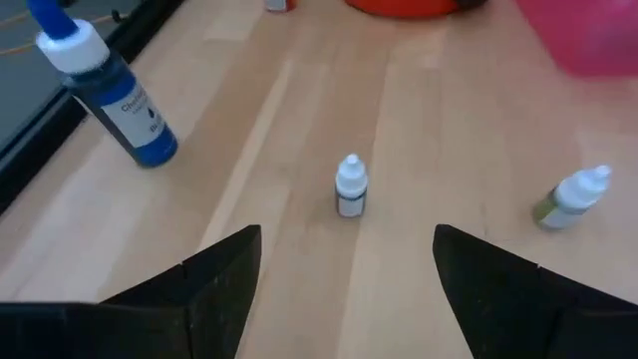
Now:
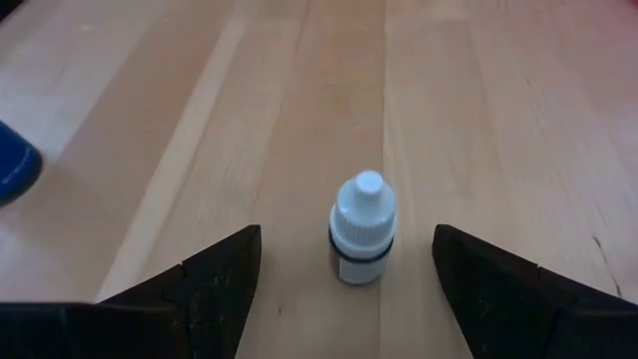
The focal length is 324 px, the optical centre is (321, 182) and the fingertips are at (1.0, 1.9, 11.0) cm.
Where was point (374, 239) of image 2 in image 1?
[356, 185]
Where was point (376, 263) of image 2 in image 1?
[358, 202]
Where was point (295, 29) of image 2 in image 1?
[326, 70]
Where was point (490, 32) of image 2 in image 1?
[454, 79]
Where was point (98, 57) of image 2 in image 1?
[203, 77]
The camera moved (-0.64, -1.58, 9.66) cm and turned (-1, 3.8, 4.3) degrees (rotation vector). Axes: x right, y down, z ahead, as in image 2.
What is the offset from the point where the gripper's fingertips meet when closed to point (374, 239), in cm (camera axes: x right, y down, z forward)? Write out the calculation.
In image 1: (356, 185)
Lens distortion: small
Corrected for the turn = (356, 185) rotated by (1, -3.8, -4.3) degrees = (334, 178)
Disparity in y = 178 - 239 = -61 px
Pixels from centre = 178 - 182 = -4 px
Depth = (focal length · move down - pixels from centre · move ahead) / disparity = (324 · (-1.58) - (-4) · 9.66) / (-61) = (-511.92 - (-38.64)) / (-61) = -473.28 / (-61) = 7.8 cm
Right of the camera = (x - centre x) · depth / focal length = (374 - 321) · 7.8 / 324 = 1.3 cm
Down from the camera = (y - centre y) · depth / focal length = (239 - 182) · 7.8 / 324 = 1.4 cm
Offset = (right, down, depth) - fingertips = (1.3, 1.4, 7.8) - (1.0, 1.9, 11.0) = (0.3, -0.5, -3.2) cm
If I closed now, would that point be between the fingertips? maybe
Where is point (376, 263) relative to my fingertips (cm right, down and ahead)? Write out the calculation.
In image 1: (358, 202)
Lens distortion: small
Corrected for the turn = (358, 202) rotated by (1, -3.8, -4.3) degrees = (338, 194)
Disparity in y = 194 - 263 = -69 px
Pixels from centre = 194 - 182 = 12 px
Depth = (focal length · move down - pixels from centre · move ahead) / disparity = (324 · (-1.58) - 12 · 9.66) / (-69) = (-511.92 - 115.92) / (-69) = -627.84 / (-69) = 9.1 cm
Right of the camera = (x - centre x) · depth / focal length = (376 - 321) · 9.1 / 324 = 1.5 cm
Down from the camera = (y - centre y) · depth / focal length = (263 - 182) · 9.1 / 324 = 2.3 cm
Offset = (right, down, depth) - fingertips = (1.5, 2.3, 9.1) - (1.0, 1.9, 11.0) = (0.5, 0.4, -1.9) cm
If I closed now, would that point be between the fingertips? yes
